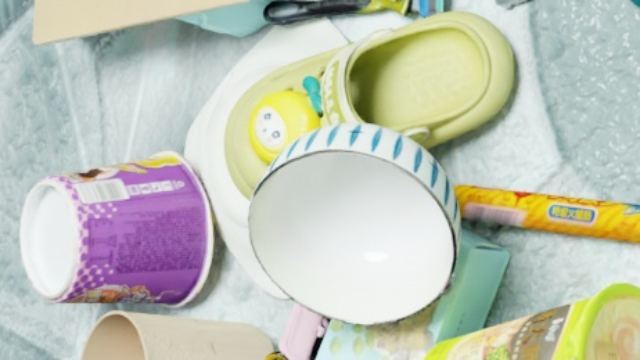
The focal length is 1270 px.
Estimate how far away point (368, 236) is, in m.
0.673
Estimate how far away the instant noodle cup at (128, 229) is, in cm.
87.1
